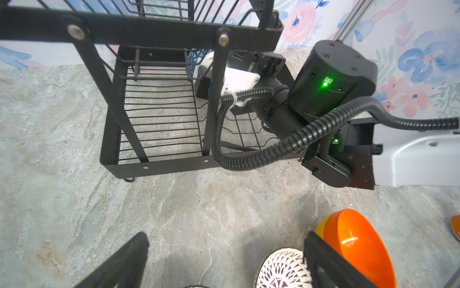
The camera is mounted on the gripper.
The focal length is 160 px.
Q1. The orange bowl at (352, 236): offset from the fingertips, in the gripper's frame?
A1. 8.8in right, then 6.6in down, then 4.8in forward

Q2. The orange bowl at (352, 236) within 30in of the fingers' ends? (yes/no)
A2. yes

